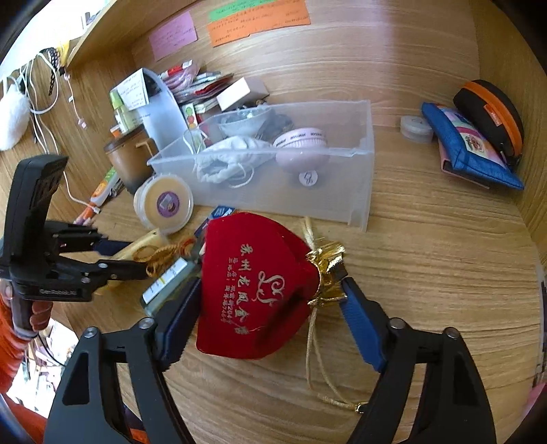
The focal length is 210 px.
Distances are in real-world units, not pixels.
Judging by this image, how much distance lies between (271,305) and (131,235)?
25.2cm

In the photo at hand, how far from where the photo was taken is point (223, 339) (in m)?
0.095

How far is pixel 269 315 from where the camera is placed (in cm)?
9.4

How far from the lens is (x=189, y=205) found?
23.3 centimetres

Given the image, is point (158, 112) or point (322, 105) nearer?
point (322, 105)

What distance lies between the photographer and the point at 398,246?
153mm

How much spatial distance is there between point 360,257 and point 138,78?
40.9 cm

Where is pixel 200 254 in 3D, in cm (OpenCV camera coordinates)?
(-5.3, 2.1, 15.5)

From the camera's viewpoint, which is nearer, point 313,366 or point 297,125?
point 313,366

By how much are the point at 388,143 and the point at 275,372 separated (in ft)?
1.105

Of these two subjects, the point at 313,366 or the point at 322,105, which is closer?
the point at 313,366

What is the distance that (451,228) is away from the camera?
0.147m

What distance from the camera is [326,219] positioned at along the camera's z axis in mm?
191

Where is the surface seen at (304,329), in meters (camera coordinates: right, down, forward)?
(0.023, 0.068, 0.127)

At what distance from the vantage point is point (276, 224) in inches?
4.37

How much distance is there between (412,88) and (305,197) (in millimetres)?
316

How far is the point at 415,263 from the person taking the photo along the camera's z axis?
0.138m

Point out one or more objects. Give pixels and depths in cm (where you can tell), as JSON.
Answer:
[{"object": "blue pouch", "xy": [468, 146]}, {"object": "orange-trimmed black case", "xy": [489, 115]}, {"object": "clear plastic bin", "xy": [359, 178]}, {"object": "pink round case", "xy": [301, 146]}, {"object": "red velvet pouch", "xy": [256, 283], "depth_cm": 9.7}, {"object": "white drawstring bag", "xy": [232, 157], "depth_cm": 17.4}]
